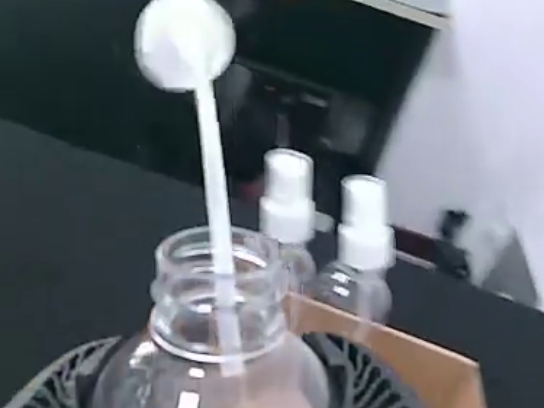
the box at 451,391 camera depth - 38.5 cm
foreground pick, pixel 495,82 vs pixel 116,288 - Pixel 116,288
pixel 504,68 depth - 152.0 cm
nearer item, pixel 280,44 vs pixel 36,291 - Pixel 36,291
farther of pixel 541,58 and pixel 36,257 - Pixel 541,58
straight-line distance pixel 280,44 to the box at 451,391 - 134.8 cm
pixel 116,288 distance from pixel 541,58 - 119.9 cm
distance from pixel 36,257 to pixel 36,291 - 3.4 cm
